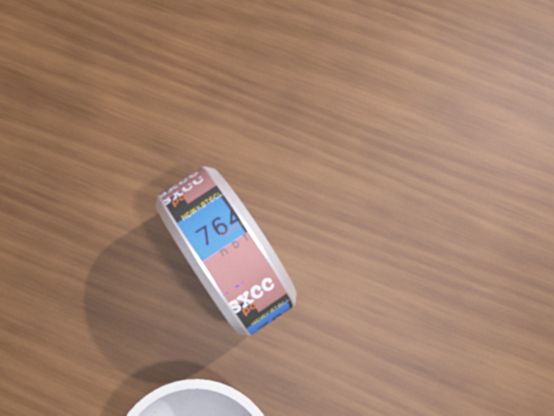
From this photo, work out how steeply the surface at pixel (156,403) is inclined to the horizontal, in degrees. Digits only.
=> 73
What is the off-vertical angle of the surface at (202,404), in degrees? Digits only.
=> 34
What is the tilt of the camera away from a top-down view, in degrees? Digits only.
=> 10
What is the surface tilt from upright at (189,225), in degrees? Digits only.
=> 72
